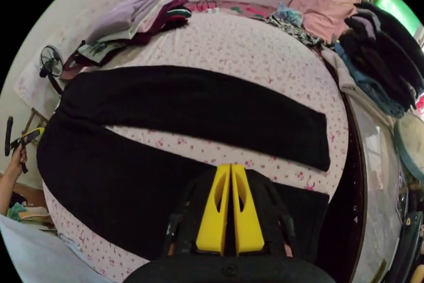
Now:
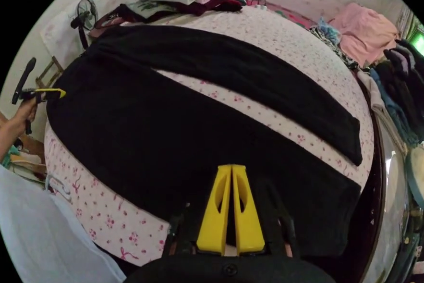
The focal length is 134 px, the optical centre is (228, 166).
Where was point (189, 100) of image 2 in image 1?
[140, 155]
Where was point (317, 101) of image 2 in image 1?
[268, 111]
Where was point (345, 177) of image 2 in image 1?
[307, 191]
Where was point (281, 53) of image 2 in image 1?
[226, 63]
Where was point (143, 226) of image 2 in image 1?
[133, 262]
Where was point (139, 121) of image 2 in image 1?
[109, 183]
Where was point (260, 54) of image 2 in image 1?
[202, 76]
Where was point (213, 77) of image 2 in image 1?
[157, 122]
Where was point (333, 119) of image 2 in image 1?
[290, 126]
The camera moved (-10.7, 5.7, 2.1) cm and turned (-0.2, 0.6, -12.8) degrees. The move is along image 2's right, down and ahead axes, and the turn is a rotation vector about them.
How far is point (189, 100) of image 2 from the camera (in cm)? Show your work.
Match in image 1: (140, 155)
Lens distortion: too large to triangulate
Depth by eye ≈ 22.5 cm
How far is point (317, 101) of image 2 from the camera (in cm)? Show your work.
Match in image 1: (268, 111)
Lens distortion: too large to triangulate
Depth by eye ≈ 27.5 cm
